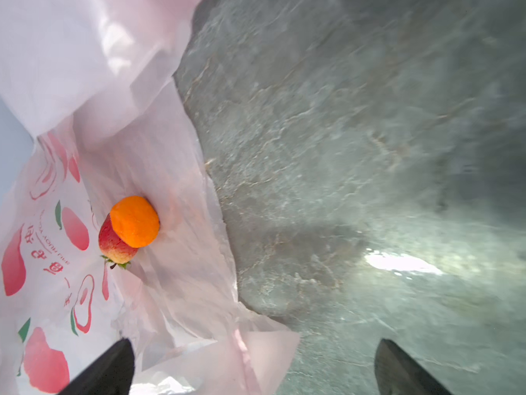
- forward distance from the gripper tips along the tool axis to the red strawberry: 19.4 cm
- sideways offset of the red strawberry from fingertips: left: 16.2 cm
